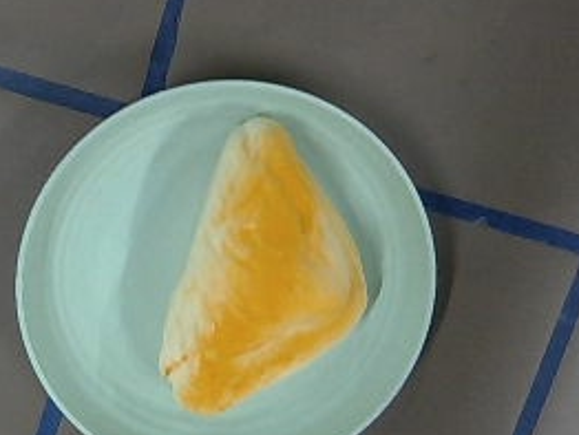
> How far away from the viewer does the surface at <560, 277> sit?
54.3 cm.
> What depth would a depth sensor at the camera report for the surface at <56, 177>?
46.1 cm.
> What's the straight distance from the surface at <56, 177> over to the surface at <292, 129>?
11.3 cm.
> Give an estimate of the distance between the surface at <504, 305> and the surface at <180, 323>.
17.1 cm.
